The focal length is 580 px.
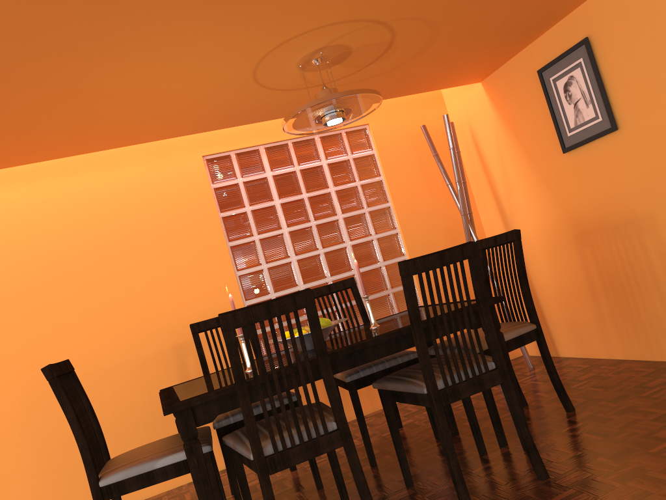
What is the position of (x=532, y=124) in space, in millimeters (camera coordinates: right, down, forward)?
(1097, -689, 3174)

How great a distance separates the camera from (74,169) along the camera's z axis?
10.2 ft

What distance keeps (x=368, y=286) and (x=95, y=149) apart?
5.64 ft

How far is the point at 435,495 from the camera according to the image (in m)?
1.98

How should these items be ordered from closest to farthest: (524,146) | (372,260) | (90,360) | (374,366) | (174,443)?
(174,443), (374,366), (90,360), (524,146), (372,260)

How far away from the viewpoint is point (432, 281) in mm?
3664

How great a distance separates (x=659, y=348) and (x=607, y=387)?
1.27ft

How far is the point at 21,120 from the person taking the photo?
218cm

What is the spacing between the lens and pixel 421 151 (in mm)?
3780

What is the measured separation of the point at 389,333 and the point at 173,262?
5.37 feet

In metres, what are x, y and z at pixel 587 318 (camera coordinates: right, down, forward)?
(1.39, 0.37, 3.15)

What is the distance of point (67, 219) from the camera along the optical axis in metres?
3.06

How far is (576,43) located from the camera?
2.76m

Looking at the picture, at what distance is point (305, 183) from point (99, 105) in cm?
147

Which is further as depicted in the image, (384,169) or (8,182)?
(384,169)

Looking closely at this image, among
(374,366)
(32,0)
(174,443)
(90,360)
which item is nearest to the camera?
(32,0)

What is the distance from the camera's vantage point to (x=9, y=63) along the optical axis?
176 cm

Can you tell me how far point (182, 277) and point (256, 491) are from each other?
1221mm

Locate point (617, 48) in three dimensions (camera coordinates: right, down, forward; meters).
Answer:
(1.26, -0.89, 2.56)

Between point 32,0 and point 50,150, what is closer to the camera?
point 32,0

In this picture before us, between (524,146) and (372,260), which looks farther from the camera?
(372,260)

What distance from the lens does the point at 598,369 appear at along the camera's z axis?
2.94 metres

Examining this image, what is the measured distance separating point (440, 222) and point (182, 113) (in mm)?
1849
